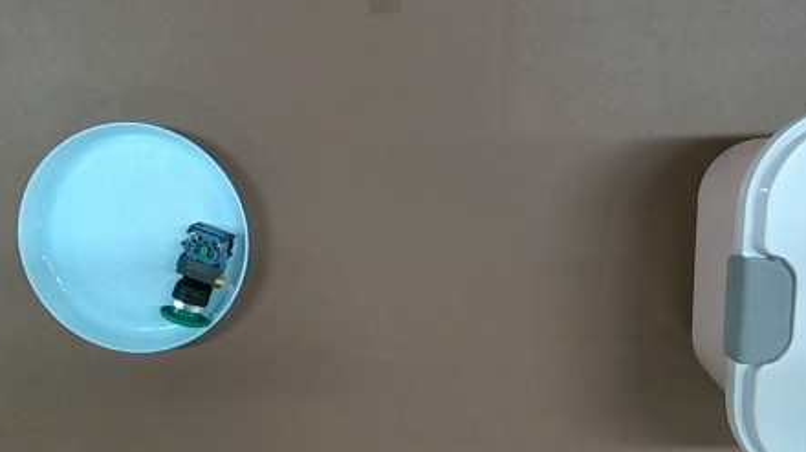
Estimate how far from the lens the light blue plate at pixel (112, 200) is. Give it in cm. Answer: Its depth is about 57.3 cm.
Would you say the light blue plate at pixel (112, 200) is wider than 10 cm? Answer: Yes
